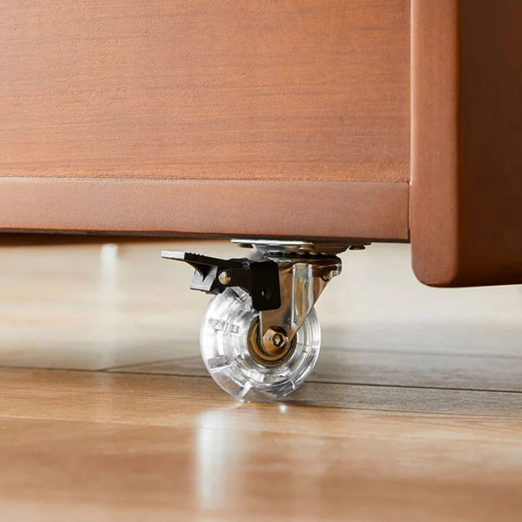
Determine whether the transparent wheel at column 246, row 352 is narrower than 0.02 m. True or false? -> false
